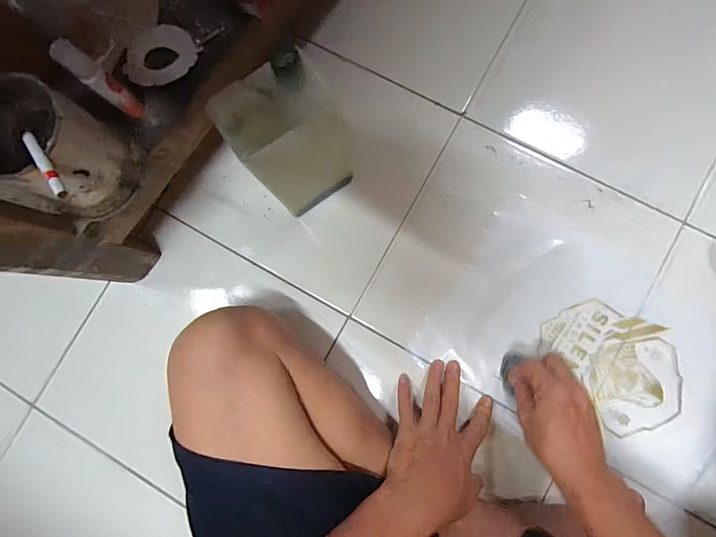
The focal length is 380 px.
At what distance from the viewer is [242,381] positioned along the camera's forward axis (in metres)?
0.34

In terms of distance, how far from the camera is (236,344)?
34.7 centimetres

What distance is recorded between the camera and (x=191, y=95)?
38.1 centimetres

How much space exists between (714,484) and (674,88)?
515mm

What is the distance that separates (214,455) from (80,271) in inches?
9.36

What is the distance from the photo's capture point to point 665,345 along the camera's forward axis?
437 mm

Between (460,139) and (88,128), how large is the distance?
402 mm

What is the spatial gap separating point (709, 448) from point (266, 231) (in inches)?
23.09

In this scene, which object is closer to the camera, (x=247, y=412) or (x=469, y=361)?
(x=247, y=412)

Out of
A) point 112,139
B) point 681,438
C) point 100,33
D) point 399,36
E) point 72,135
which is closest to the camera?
point 72,135

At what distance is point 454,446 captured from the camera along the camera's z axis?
388 millimetres

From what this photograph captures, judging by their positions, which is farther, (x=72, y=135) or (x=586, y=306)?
(x=586, y=306)

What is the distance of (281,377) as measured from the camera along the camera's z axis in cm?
36.1

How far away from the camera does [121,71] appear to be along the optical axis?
0.38 m

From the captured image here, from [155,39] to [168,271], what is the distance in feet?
0.90

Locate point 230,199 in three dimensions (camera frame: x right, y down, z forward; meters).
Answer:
(-0.172, -0.092, 0.505)

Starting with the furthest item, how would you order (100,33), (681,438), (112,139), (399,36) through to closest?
(399,36)
(681,438)
(100,33)
(112,139)

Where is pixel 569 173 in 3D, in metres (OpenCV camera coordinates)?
(0.267, -0.119, 0.473)

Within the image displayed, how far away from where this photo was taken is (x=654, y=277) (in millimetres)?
454

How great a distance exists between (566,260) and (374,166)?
0.27m

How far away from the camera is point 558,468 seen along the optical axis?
1.139 ft

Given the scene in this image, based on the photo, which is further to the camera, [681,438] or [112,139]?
[681,438]

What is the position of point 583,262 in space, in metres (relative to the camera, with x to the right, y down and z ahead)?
(0.278, -0.007, 0.463)
